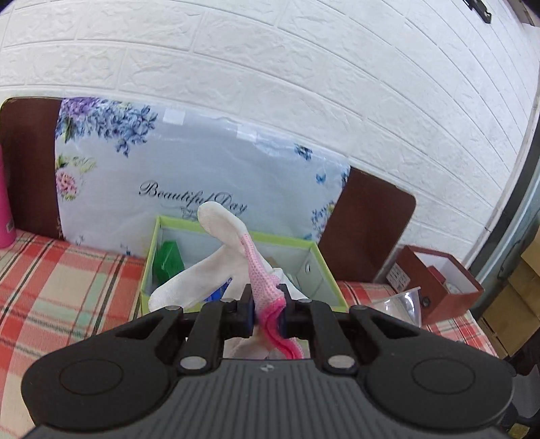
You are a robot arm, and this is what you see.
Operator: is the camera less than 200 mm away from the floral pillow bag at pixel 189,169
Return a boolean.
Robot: false
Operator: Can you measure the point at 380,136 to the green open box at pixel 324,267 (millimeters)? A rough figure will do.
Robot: 260 mm
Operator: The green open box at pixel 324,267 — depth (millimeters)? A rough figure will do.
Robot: 409 mm
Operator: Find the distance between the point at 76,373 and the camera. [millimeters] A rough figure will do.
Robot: 44 mm
